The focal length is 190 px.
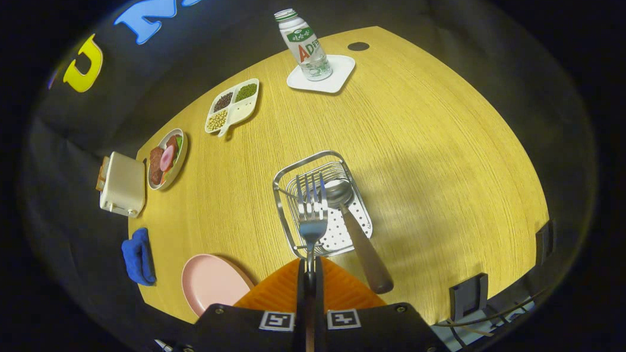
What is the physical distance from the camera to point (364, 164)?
0.25 metres

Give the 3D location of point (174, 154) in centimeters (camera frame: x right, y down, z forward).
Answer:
(-35.4, -6.8, 40.8)

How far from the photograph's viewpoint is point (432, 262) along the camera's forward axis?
0.17 meters

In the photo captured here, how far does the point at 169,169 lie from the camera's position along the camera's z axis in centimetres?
40.3

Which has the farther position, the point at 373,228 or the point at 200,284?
the point at 200,284

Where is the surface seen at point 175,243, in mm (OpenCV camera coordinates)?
(-301, 165, 322)

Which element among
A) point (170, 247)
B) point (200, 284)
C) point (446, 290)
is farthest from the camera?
point (170, 247)

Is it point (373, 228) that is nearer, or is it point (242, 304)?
point (242, 304)

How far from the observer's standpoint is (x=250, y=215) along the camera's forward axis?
0.28 m

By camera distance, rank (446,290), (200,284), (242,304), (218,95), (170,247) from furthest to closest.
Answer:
(218,95) → (170,247) → (200,284) → (446,290) → (242,304)

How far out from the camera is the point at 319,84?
33.8 cm

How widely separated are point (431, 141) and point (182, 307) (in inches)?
23.40

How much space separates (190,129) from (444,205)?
24.80 inches

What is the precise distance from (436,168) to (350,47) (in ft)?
1.32

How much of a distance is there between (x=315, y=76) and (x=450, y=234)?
1.203ft

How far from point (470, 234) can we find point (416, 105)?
228 millimetres

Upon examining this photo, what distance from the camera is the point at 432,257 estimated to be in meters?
0.17

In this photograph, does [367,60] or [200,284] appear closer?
[200,284]

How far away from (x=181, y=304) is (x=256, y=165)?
0.40m

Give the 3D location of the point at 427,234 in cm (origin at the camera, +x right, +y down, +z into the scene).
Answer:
(13.1, 7.6, 18.6)

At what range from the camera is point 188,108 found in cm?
56.3

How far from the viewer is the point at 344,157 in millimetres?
266

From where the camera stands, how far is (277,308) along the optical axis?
0.236ft
